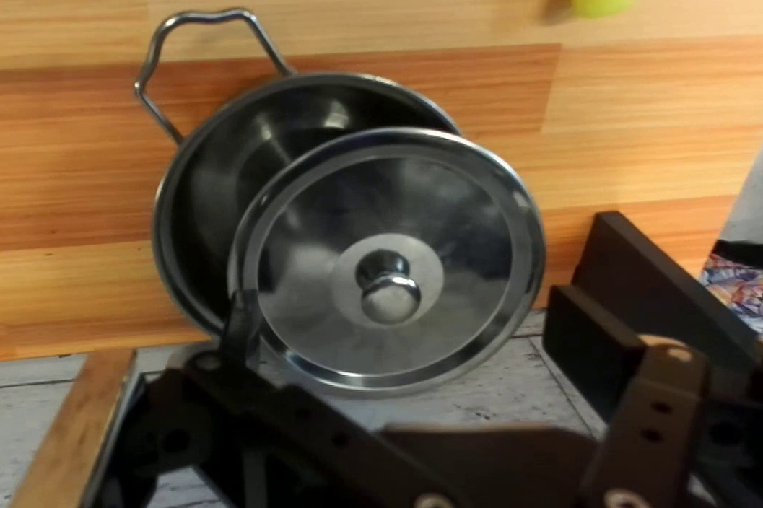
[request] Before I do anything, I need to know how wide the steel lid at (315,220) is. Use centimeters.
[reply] 9.2 centimeters.
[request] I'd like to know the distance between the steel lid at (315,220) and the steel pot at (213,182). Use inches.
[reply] 1.4 inches.
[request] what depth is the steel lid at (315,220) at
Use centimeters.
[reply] 14.9 centimeters.
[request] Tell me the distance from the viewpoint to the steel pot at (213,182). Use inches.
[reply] 6.3 inches.
